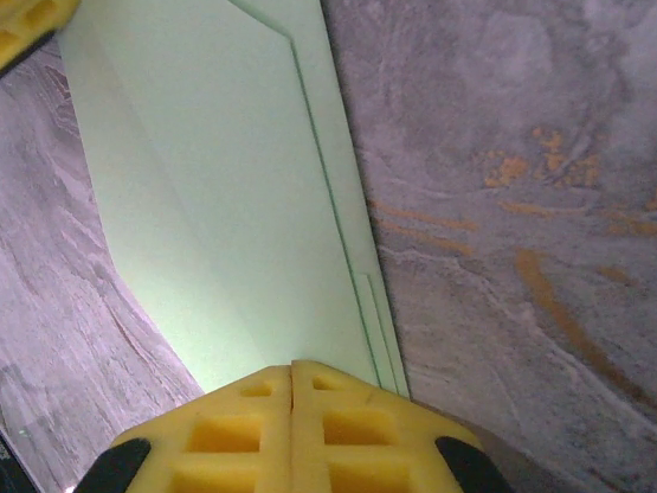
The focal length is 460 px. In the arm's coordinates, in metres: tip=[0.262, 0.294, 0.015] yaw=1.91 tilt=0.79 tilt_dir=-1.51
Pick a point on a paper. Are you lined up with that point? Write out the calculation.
Paper: at (217, 165)
Spot straight below the gripper: (301, 382)
Error right in the picture ≈ -0.019 m
Error up in the picture ≈ 0.044 m
Picture right, in the arm's axes = (cos(yaw), sin(yaw)) = (cos(1.91), sin(1.91)) = (-0.333, 0.943)
Picture up, in the arm's axes = (-sin(yaw), cos(yaw)) = (-0.943, -0.333)
Move = error right * picture right + error up * picture up = -0.019 * (-0.333, 0.943) + 0.044 * (-0.943, -0.333) = (-0.035, -0.033) m
New position = tip + move = (0.262, 0.294) + (-0.035, -0.033) = (0.227, 0.261) m
Length of the move = sqrt((-0.035)^2 + (-0.033)^2) = 0.048 m
Lined up (within 0.02 m)? 0.048 >= 0.02, so no
